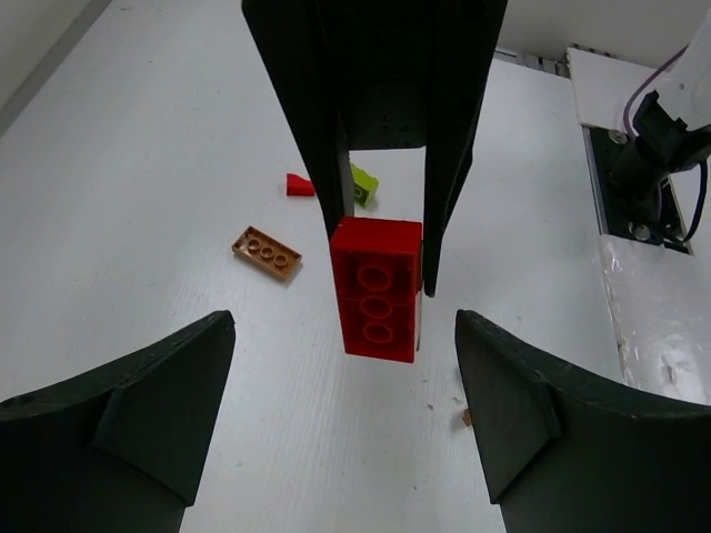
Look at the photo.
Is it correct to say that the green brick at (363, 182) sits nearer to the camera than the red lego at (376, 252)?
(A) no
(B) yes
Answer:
A
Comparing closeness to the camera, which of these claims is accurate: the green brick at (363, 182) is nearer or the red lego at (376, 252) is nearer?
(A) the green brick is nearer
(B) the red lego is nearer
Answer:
B
